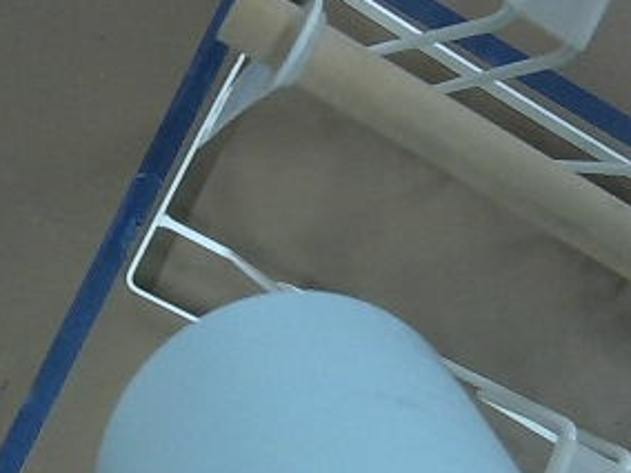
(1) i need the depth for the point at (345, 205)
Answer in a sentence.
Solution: Measured from the camera, the point at (345, 205) is 410 mm away.
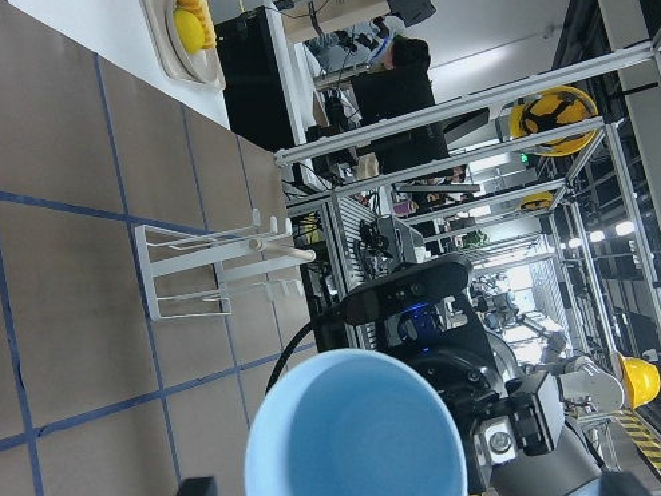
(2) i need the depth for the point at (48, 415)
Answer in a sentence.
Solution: Measured from the camera, the point at (48, 415) is 625 mm away.
